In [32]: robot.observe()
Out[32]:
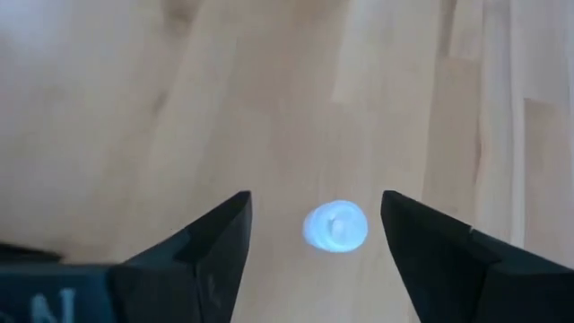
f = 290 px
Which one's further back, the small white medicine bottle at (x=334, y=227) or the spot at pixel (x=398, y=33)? the spot at pixel (x=398, y=33)
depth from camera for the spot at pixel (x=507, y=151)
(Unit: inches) ~11 in
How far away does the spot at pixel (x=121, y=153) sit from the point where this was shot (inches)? ~9 in
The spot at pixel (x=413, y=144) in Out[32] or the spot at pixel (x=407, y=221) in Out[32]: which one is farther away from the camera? the spot at pixel (x=413, y=144) in Out[32]
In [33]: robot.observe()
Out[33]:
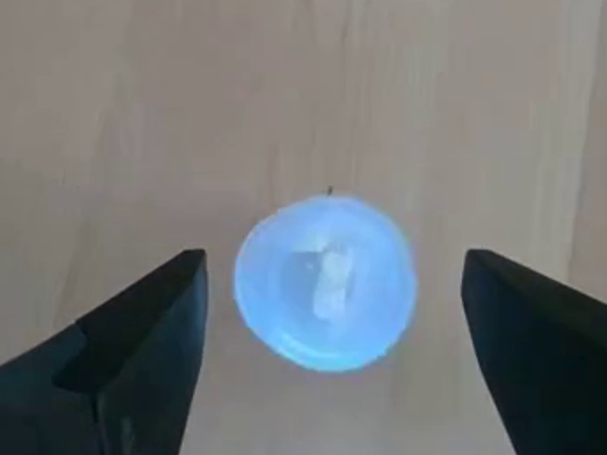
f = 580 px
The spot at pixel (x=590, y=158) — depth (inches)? ~7 in
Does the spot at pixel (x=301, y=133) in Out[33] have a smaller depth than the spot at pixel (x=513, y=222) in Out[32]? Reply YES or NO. YES
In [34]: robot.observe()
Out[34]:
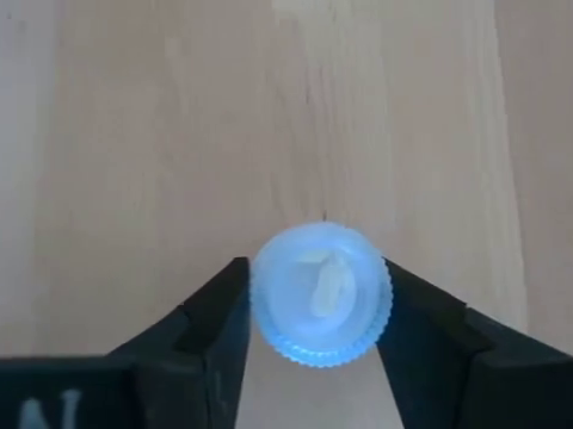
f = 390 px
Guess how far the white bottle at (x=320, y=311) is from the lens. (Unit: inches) ~3 in
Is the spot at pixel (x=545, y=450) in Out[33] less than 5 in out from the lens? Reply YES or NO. YES
